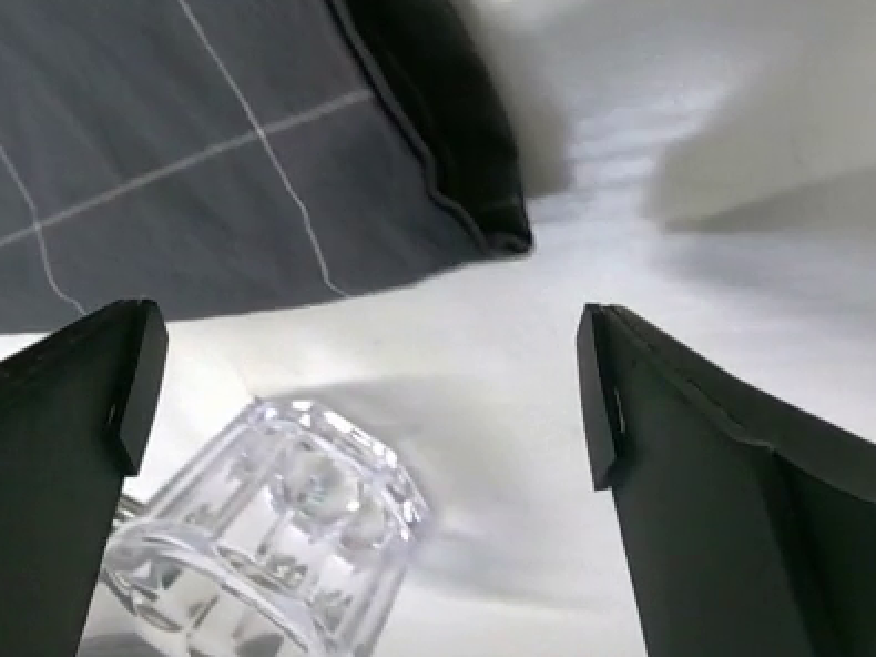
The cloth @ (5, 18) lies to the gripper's left.
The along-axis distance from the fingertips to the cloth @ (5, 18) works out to 83 millimetres.
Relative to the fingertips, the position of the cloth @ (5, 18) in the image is higher.
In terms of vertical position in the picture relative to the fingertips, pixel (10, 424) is further down.
